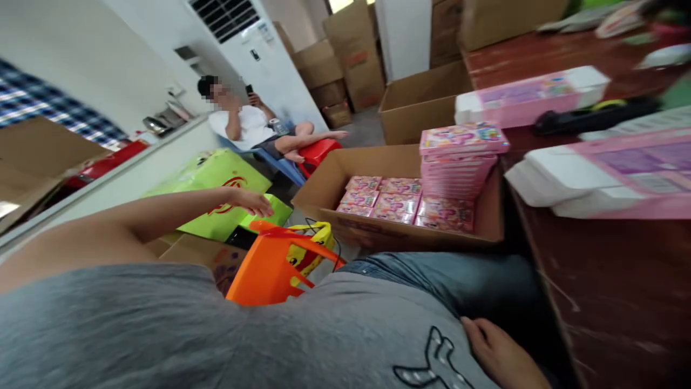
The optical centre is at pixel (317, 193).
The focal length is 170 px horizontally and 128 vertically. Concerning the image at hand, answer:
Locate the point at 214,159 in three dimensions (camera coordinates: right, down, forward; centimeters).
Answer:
(-61.7, -27.5, 103.3)

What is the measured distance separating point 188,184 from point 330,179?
0.774m

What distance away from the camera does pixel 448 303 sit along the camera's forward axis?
349 mm

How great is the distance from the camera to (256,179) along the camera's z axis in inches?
48.10

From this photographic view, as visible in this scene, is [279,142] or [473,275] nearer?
[473,275]

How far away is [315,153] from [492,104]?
0.931 metres

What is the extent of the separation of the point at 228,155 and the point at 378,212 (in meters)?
0.990

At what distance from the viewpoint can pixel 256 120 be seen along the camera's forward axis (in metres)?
1.398

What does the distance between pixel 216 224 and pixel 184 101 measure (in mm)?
1309

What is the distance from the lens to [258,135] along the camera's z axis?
1.367 m

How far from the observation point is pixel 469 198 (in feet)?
2.226

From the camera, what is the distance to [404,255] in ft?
1.400

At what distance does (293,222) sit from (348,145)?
1.304m

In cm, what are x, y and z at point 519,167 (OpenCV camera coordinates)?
(45.0, -7.6, 38.2)

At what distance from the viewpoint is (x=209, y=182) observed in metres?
0.999

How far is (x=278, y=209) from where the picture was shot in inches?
52.92

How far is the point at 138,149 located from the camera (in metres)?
1.343

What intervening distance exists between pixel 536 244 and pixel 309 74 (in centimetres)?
229.2

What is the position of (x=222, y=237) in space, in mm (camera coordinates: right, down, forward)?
(-624, 388, 1141)

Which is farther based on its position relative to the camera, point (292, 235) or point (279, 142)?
point (279, 142)
